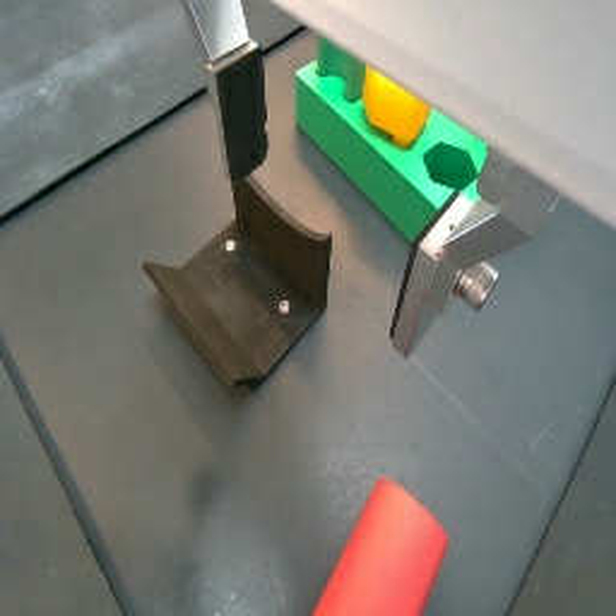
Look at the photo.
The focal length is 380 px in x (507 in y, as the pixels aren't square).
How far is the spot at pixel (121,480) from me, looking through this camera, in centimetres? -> 28.1 centimetres
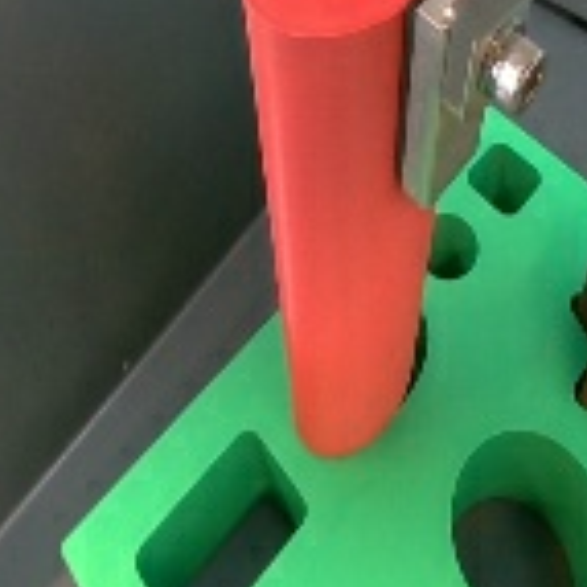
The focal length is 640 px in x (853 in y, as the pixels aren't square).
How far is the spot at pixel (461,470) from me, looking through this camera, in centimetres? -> 22.6 centimetres
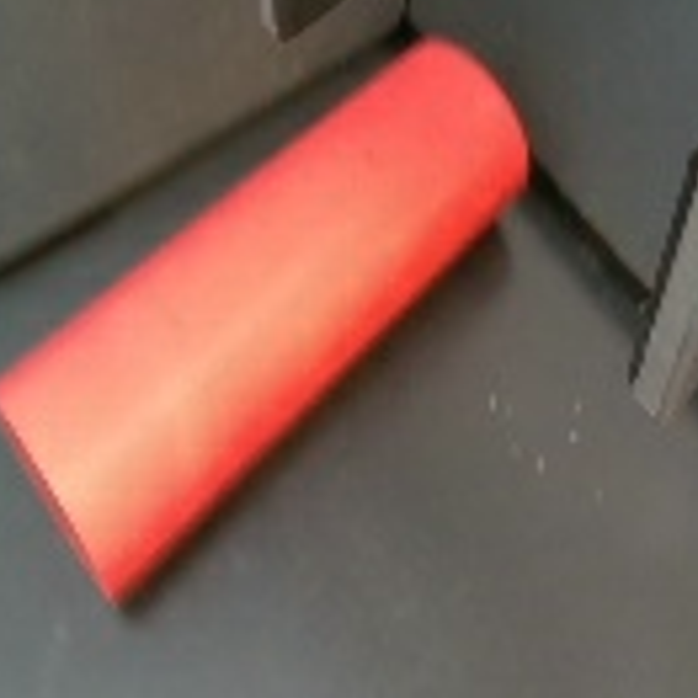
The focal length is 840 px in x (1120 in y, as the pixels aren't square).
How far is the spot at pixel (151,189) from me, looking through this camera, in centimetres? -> 28.0 centimetres
